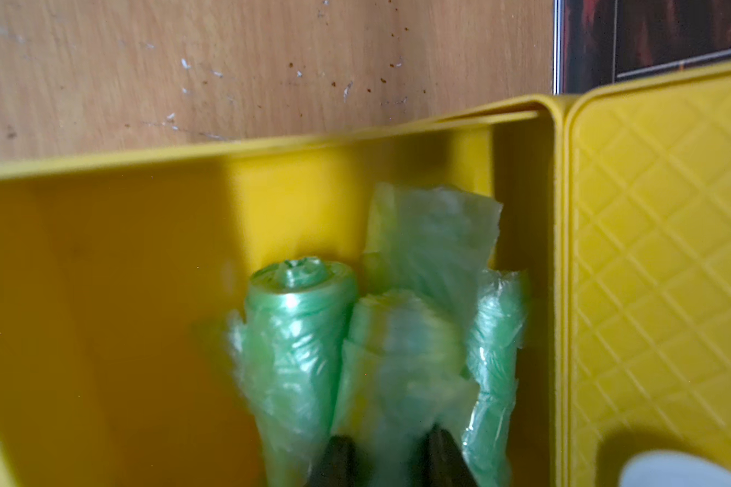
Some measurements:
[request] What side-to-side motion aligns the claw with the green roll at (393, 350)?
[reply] right: 0.3 cm
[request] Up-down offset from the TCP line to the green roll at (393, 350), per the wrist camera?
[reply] up: 2.5 cm
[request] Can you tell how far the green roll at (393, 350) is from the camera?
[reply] ~9.1 cm
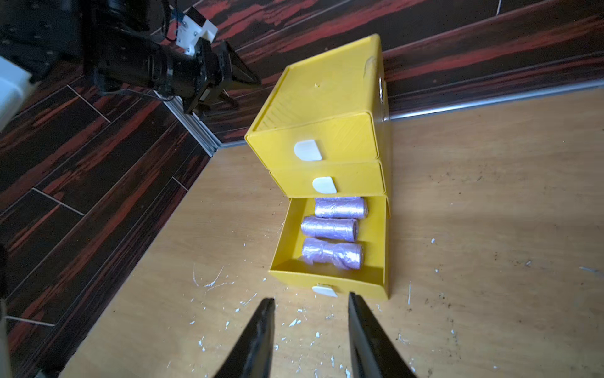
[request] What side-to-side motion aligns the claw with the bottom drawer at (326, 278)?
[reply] right: 2.8 cm
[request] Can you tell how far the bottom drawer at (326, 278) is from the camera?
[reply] ~30.5 cm
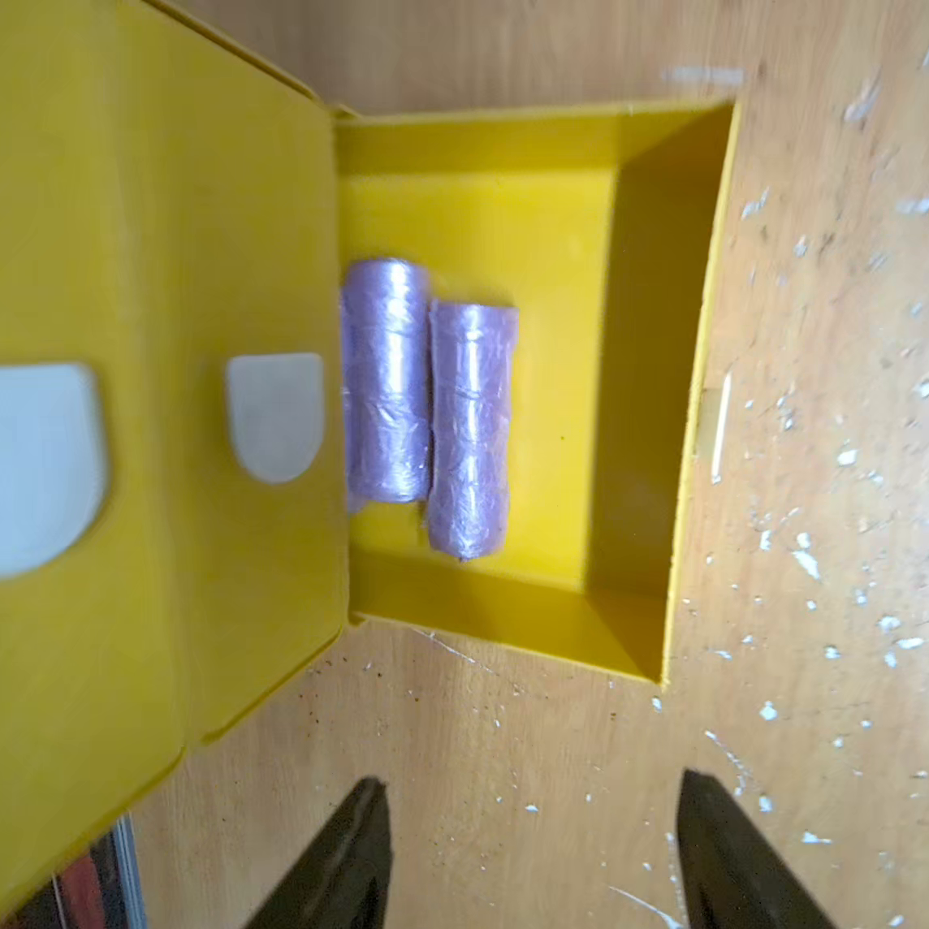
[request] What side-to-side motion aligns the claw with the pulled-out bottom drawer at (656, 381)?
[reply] right: 5.7 cm
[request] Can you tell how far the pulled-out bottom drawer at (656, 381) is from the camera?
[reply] ~23.9 cm
